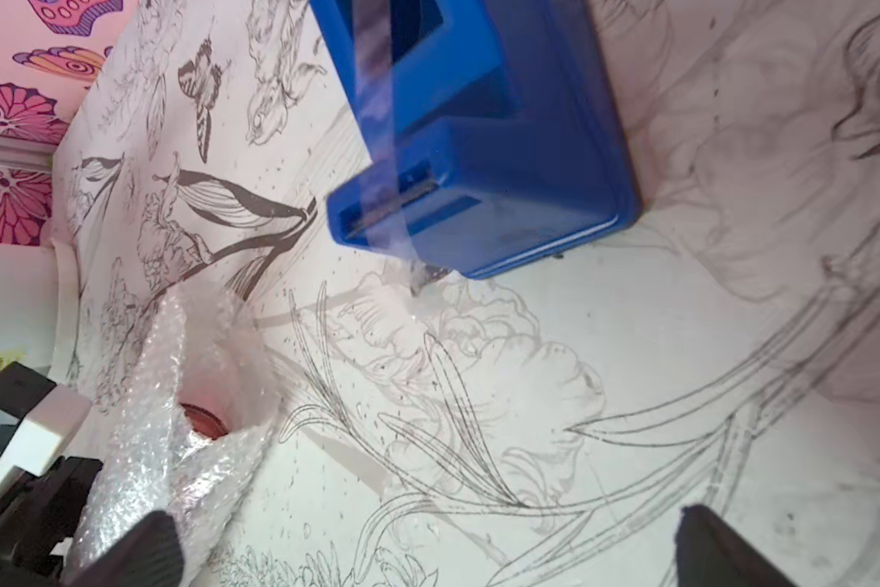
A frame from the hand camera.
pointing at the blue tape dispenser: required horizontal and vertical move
0.7 centimetres right, then 6.7 centimetres up
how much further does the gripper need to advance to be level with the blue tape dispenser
6.4 centimetres
